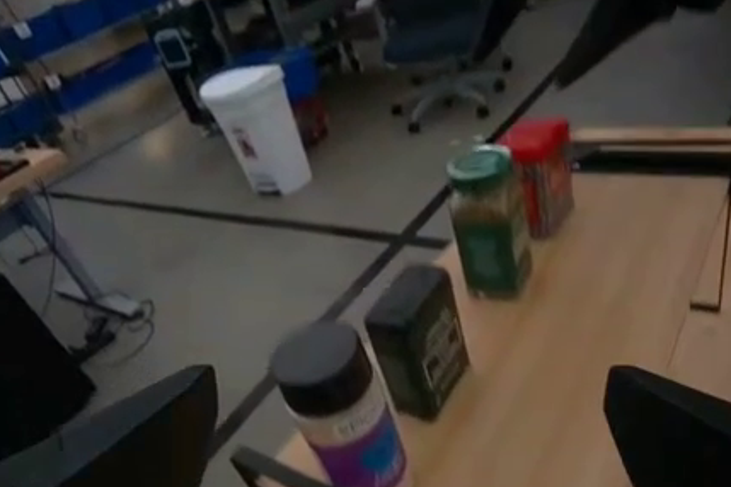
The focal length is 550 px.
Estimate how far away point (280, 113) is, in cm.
286.1
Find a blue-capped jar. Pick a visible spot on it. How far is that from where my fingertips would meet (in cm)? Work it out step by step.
Where the fingertips would meet: pixel (418, 396), depth ≈ 11.0 cm
Blue-capped jar: pixel (336, 412), depth ≈ 25.0 cm
Forward = object depth - fingertip depth = 25.0 - 11.0 = 14.0 cm
Right of the fingertips ≈ -2.4 cm
Down from the fingertips ≈ 3.2 cm
Total distance = √(forward² + right² + down²) = √(14.0² + (-2.4)² + 3.2²) = 14.6 cm
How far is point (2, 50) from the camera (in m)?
4.89
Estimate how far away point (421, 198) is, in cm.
257.6
